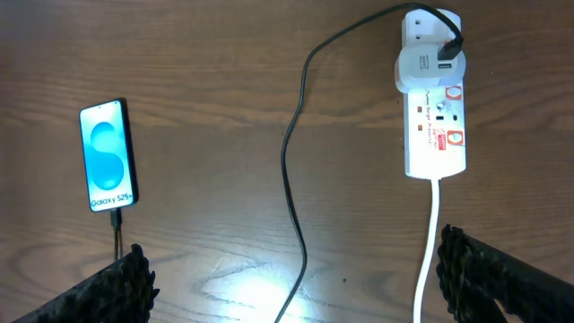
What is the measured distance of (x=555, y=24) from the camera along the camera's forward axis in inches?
13.88

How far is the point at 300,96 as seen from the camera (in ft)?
1.27

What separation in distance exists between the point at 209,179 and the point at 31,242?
30.2 centimetres

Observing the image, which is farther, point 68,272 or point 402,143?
point 68,272

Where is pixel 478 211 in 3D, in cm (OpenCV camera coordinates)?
(23.5, 6.2, 35.0)

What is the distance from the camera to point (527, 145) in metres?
0.35

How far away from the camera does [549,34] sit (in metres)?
0.35

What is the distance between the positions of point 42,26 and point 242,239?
1.547 ft

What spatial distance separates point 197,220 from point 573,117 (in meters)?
0.48

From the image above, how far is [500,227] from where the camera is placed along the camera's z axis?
0.34 m

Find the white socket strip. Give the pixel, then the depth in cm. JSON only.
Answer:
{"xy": [434, 135], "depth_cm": 34.0}

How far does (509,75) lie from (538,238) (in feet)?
0.65

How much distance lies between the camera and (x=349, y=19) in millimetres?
392

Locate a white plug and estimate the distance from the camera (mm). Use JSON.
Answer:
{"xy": [427, 59], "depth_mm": 315}

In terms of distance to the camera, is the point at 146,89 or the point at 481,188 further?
the point at 146,89

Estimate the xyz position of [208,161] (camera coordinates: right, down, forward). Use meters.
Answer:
(-0.106, 0.003, 0.407)

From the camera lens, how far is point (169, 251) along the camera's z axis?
1.334 ft

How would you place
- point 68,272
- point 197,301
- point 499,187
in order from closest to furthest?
1. point 499,187
2. point 197,301
3. point 68,272

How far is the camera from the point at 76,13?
459mm
